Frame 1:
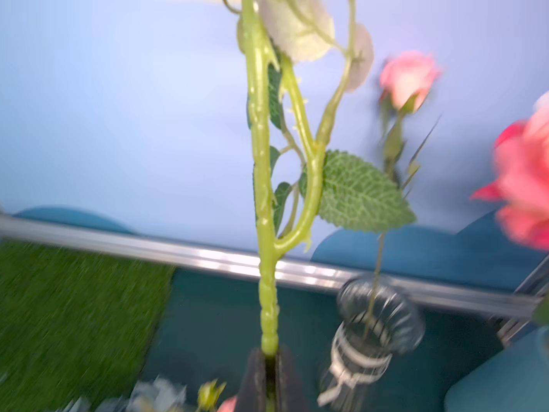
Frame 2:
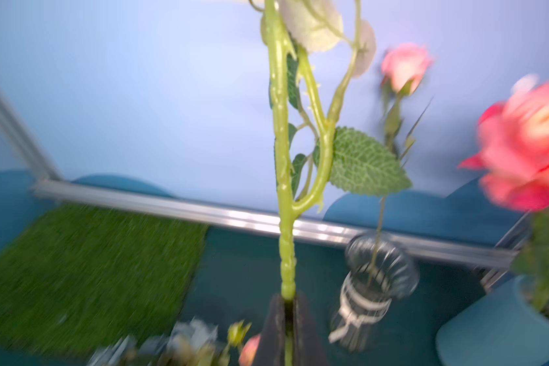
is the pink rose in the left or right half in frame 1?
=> Right.
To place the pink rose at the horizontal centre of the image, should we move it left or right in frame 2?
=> Left.
